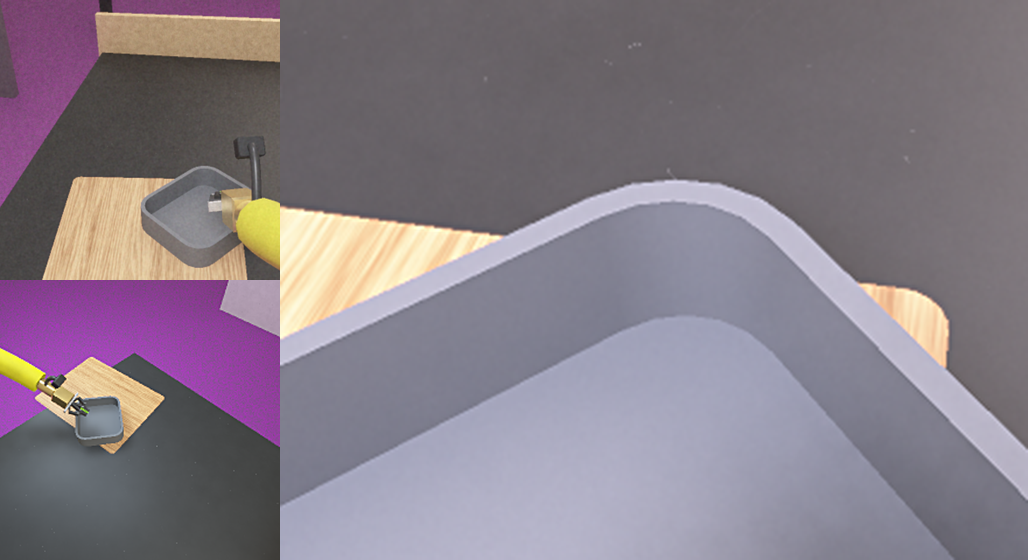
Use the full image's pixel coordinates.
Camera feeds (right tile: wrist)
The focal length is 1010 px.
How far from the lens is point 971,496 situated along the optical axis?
20.7 centimetres

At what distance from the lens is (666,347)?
0.277m

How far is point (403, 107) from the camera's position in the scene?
36.8cm

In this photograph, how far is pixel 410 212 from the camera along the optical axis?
1.079 ft

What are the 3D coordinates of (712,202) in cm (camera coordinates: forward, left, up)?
(24.9, -1.4, 1.9)

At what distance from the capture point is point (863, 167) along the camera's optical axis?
32.3cm

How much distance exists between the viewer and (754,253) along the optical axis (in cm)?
25.0

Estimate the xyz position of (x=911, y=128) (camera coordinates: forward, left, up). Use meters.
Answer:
(0.333, -0.087, 0.051)

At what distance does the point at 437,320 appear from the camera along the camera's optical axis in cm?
24.4

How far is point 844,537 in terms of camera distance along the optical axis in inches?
9.23
